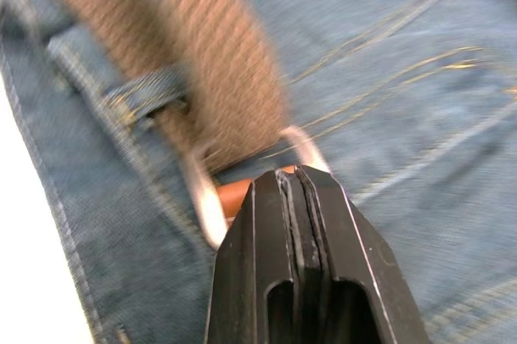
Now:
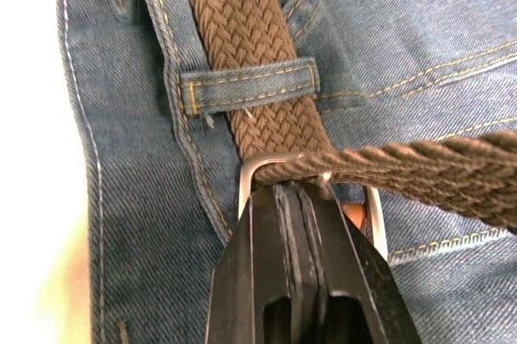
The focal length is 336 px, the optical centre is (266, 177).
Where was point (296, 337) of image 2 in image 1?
on the gripper
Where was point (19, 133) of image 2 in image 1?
out of view
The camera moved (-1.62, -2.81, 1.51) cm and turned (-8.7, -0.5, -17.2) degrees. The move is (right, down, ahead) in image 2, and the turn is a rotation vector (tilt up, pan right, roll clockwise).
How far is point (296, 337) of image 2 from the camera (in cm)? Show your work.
Same point in image 1: it moves with the camera, so can't triangulate
Depth by eye ≈ 6.3 cm
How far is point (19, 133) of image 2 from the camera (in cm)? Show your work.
Same point in image 1: out of view, so can't triangulate
Depth by eye ≈ 9.8 cm
